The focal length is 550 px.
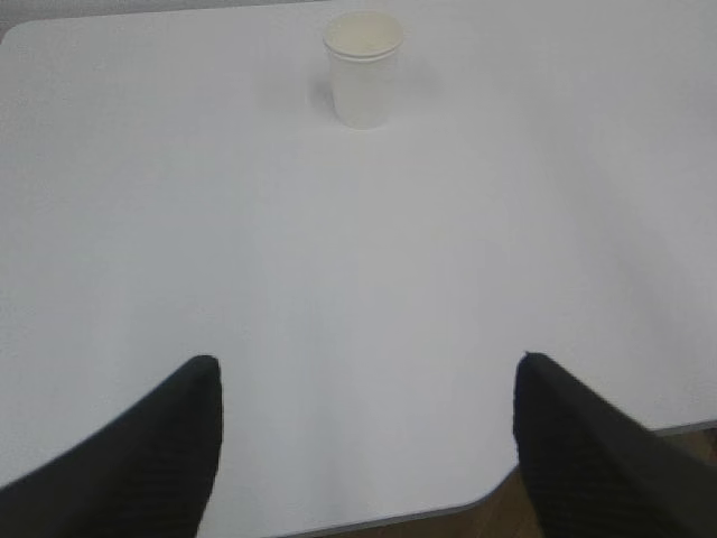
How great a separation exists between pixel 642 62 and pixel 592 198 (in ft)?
0.765

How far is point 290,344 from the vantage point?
395mm

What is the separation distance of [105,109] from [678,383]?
55.5 centimetres

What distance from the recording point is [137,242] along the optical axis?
1.486ft

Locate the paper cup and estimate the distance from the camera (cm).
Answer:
(363,66), 48.0 cm

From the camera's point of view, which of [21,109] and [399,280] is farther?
[21,109]

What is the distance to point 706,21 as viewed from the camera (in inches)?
26.19

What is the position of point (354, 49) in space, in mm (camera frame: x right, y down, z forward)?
(-4, -188, 518)

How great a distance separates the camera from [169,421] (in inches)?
3.52

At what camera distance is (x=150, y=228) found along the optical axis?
462 mm

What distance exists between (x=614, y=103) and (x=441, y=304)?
1.025 ft

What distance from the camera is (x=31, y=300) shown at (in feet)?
1.368

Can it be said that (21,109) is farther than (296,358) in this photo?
Yes

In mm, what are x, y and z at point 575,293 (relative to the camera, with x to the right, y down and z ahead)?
(165, 32, 423)

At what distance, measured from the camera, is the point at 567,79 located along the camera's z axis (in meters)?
0.592

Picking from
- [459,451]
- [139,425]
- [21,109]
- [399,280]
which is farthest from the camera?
[21,109]

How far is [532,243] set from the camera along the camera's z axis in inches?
17.83

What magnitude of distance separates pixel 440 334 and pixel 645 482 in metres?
0.331
